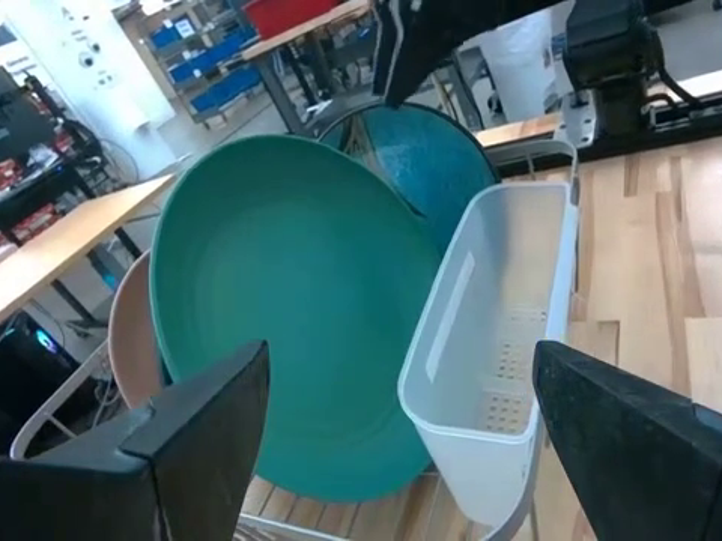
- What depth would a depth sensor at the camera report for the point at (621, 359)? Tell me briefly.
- Close to 0.361 m.
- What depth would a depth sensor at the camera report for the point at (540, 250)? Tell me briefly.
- Close to 0.341 m.
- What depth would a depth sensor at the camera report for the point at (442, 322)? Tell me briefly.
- Close to 0.267 m.
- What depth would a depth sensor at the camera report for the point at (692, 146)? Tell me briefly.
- Close to 0.535 m.
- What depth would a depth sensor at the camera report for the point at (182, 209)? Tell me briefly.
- Close to 0.283 m.
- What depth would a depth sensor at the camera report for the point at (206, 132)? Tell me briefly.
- Close to 5.028 m.
